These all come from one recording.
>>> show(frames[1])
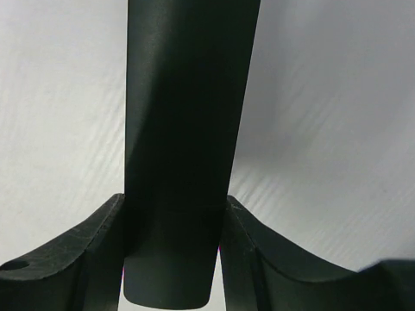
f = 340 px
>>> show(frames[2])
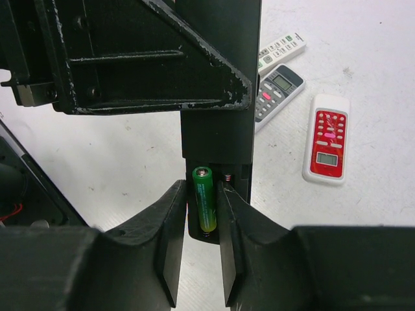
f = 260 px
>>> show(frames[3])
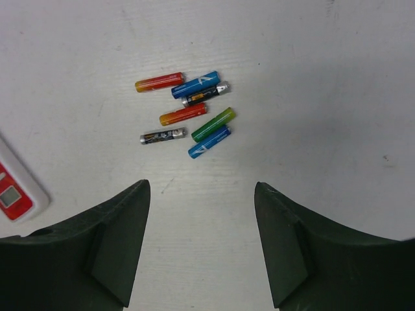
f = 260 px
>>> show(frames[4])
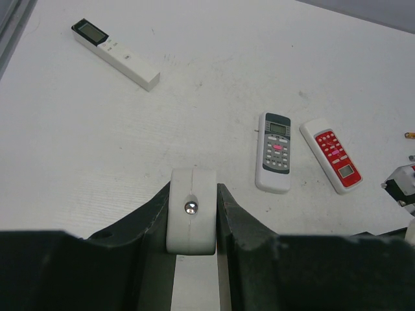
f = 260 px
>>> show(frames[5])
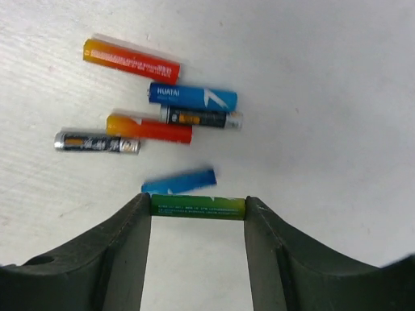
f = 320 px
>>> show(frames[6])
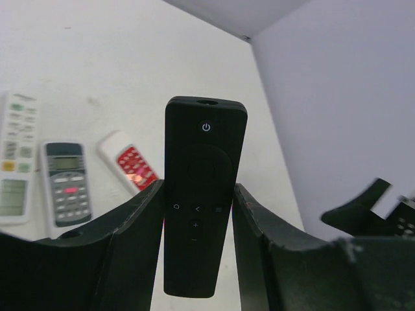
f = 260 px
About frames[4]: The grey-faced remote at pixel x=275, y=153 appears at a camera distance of 39.7 cm.
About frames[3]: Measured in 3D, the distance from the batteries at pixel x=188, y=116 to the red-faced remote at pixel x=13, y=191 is 20.7 cm.
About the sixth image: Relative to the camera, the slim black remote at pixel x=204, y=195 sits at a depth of 14.5 cm.
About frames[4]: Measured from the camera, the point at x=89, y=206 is 32.8 cm away.
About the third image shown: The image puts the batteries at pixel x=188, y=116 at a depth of 22.6 cm.
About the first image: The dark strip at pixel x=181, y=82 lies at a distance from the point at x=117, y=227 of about 5.5 cm.
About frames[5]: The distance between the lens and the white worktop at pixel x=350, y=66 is 16.1 cm.
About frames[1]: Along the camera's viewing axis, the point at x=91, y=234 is 9.3 cm out.
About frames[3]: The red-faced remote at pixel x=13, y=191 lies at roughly 26.9 cm from the camera.
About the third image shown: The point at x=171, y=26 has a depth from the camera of 21.7 cm.
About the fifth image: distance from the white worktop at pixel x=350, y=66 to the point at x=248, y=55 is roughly 5.3 cm
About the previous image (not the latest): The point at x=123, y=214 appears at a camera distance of 11.2 cm.
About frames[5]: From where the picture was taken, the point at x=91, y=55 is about 13.8 cm away.
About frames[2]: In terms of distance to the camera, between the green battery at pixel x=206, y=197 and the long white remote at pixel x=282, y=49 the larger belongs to the long white remote.
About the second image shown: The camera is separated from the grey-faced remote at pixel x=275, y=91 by 38.0 cm.
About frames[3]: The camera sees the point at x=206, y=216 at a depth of 25.8 cm.
